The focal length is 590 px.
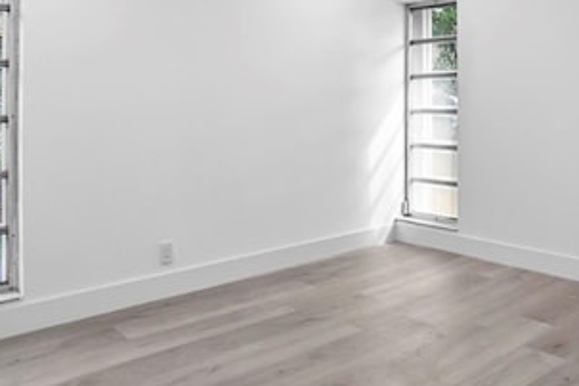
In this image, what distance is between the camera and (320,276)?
444 cm

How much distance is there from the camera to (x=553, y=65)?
4.10 metres

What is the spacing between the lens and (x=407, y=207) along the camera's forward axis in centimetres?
551

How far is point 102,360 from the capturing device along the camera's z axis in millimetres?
3200

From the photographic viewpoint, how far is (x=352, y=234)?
5.09m

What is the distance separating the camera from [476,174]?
4740mm

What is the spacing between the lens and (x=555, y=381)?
272cm

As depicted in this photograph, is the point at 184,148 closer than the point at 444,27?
Yes

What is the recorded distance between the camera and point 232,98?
4221 mm

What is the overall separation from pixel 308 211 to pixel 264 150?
2.20ft

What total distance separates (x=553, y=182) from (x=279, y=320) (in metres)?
2.24

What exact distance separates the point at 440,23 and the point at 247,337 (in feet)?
10.8

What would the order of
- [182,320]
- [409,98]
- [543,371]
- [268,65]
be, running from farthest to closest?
1. [409,98]
2. [268,65]
3. [182,320]
4. [543,371]

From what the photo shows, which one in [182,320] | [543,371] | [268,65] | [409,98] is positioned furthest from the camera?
[409,98]

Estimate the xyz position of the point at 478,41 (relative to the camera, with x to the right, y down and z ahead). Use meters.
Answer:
(1.56, -1.25, 4.56)

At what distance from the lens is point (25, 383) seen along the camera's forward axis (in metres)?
2.99

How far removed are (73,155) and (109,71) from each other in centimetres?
55

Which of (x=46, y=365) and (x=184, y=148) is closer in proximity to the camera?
(x=46, y=365)

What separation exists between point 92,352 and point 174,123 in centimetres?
146

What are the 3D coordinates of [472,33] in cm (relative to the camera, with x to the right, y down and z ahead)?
(153, -132, 459)

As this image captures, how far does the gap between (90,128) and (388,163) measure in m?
2.69

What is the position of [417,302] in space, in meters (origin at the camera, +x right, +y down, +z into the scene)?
(0.83, 0.69, 3.81)

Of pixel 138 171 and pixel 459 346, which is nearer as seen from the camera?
pixel 459 346
